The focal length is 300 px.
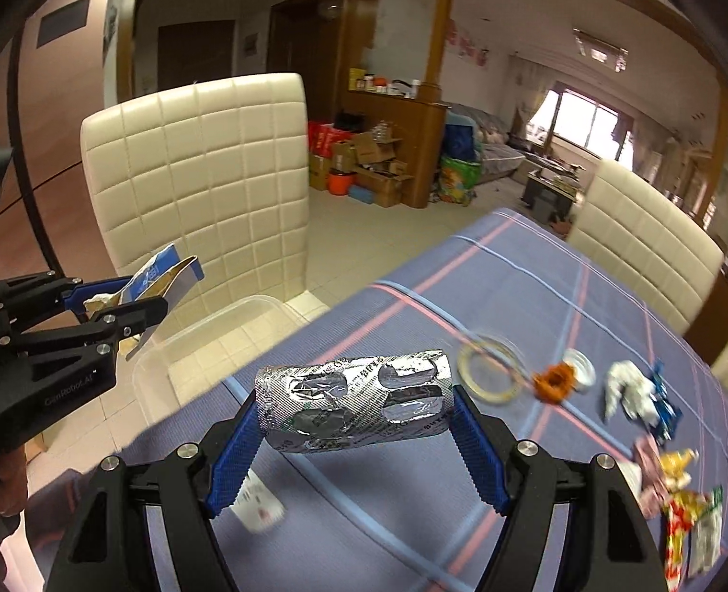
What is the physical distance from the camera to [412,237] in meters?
1.910

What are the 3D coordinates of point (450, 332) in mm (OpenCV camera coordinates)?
(74, 31, 244)

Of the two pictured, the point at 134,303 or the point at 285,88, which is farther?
the point at 285,88

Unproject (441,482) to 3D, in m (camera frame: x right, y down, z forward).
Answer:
(0.048, 0.112, 0.148)

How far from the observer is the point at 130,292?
145mm

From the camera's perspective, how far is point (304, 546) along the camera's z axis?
0.367ft

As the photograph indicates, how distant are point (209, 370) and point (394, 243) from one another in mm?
1475

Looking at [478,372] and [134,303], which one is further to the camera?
[478,372]

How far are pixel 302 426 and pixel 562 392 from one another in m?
0.212

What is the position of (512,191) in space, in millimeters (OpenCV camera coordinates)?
(1835, -1310, 3169)

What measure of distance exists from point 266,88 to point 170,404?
1.826 ft

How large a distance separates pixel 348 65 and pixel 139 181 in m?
2.398

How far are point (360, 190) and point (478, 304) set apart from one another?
83.40 inches

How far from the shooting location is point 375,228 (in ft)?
6.354

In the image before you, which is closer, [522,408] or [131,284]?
[131,284]

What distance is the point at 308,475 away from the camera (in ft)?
0.475

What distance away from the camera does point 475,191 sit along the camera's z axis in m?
2.878

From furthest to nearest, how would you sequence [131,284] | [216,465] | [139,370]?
1. [139,370]
2. [131,284]
3. [216,465]

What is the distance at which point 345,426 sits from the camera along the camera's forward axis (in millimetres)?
99

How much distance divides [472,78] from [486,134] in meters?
0.938

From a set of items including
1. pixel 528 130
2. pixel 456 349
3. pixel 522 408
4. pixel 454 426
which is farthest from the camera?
pixel 528 130

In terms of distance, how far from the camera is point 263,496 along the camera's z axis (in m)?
0.130

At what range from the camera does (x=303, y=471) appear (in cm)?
14.6
